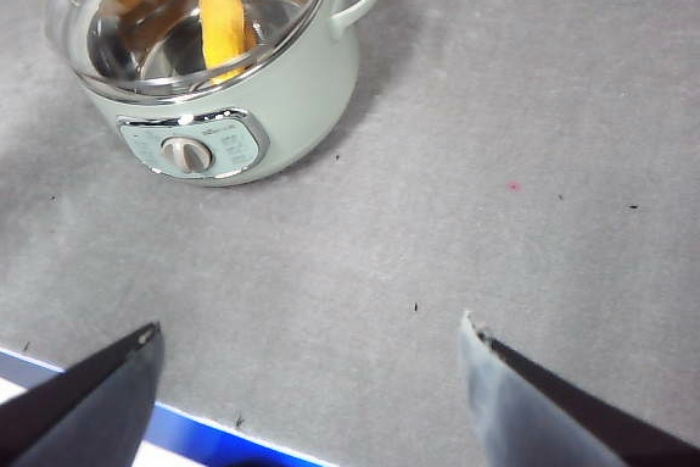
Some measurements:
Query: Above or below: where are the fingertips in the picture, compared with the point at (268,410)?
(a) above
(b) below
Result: a
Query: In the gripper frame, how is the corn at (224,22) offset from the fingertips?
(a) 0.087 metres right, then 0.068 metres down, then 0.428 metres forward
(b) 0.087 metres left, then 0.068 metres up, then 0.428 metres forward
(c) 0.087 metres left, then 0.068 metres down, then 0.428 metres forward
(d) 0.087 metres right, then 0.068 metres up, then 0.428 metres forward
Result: b
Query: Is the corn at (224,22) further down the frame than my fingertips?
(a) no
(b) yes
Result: a
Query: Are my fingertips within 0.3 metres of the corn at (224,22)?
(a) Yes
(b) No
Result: b
